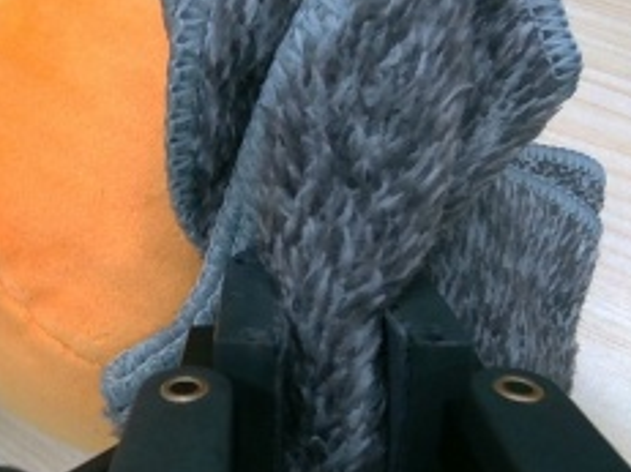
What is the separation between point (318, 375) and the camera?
79 mm

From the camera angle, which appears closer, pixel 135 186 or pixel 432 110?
pixel 432 110

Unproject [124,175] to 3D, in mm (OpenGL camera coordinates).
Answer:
(-36, 11, -109)

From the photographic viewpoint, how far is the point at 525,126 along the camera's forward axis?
0.087m

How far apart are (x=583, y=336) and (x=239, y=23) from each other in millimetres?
166

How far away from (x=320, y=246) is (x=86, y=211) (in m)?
0.050

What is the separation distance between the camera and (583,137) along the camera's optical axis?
0.780 feet

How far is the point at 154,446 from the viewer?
59 millimetres

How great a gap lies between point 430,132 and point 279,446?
0.046 meters

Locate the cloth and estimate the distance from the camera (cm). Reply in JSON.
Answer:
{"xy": [372, 105], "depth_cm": 7.7}

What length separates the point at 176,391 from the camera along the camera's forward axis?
6.9 centimetres

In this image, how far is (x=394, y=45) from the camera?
0.076 meters

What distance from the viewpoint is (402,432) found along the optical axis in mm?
76

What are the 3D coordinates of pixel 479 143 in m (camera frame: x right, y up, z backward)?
(0.023, 0.013, -0.089)

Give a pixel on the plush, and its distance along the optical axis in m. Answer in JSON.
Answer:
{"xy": [17, 203], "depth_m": 0.119}

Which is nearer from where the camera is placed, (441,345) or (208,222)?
(441,345)

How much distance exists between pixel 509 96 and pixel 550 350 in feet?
0.161

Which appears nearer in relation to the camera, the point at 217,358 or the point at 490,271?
the point at 217,358

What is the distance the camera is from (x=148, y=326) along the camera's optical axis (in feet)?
0.349
